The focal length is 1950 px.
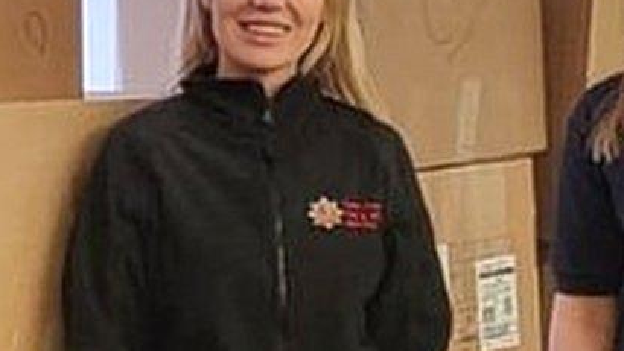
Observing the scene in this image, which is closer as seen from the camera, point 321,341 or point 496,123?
point 321,341

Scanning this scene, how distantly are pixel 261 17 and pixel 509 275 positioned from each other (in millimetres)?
724

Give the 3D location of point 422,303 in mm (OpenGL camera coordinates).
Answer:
(124, -144, -2201)

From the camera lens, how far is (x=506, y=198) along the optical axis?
2.72 m

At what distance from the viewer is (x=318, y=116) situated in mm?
2206

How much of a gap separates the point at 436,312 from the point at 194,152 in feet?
1.10

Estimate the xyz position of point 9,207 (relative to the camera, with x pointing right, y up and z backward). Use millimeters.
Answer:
(-332, -35, -2128)

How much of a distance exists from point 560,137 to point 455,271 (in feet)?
0.99

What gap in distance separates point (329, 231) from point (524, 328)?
699mm

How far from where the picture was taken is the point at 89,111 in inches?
86.8

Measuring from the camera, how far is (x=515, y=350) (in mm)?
2750

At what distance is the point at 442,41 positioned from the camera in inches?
103

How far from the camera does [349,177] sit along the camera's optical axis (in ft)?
7.16

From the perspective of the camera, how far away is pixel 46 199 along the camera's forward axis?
2160 millimetres

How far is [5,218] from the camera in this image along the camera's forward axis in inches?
83.5

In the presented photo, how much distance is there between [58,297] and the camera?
2164 mm

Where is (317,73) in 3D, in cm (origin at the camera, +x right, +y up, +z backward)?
(1, 12, -224)

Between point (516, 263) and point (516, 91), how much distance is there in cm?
24

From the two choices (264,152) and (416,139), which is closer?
(264,152)

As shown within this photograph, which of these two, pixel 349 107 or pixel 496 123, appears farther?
pixel 496 123

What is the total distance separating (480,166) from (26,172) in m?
0.77
